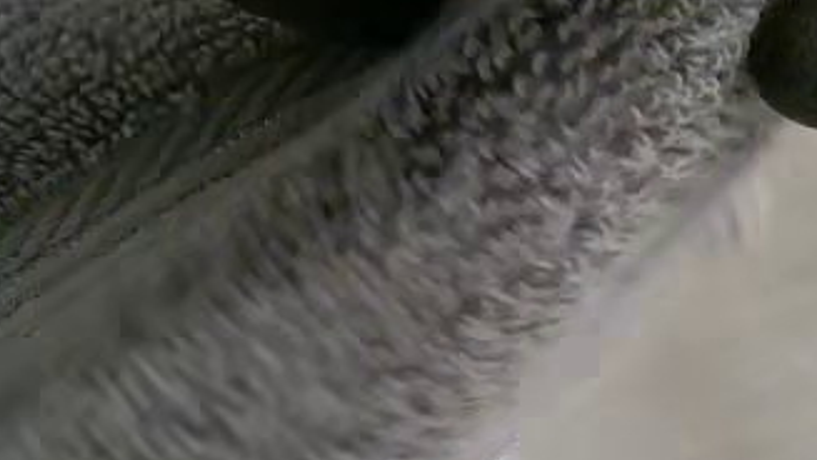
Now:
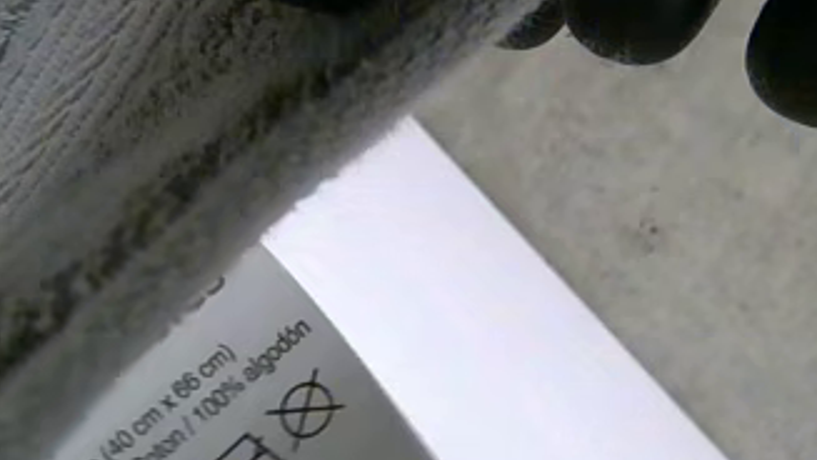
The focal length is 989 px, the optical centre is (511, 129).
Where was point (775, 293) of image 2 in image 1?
[604, 349]
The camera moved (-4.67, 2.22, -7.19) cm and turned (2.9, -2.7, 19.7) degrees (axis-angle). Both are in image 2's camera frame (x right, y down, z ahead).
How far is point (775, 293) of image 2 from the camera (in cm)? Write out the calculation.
Match in image 1: (604, 349)
Lens distortion: small
With the camera's turn undone = (604, 349) rotated by (-2.9, 2.7, -19.7) degrees = (731, 350)
Shift in y = 350 - 293 = 57 px
Pixels from centre = 350 - 129 = 221 px
Depth = (focal length × move down - pixels from centre × move ahead) / shift = (989 × 2.22 - 221 × (-7.19)) / 57 = (2195.58 - (-1588.99)) / 57 = 3784.57 / 57 = 66.4 cm
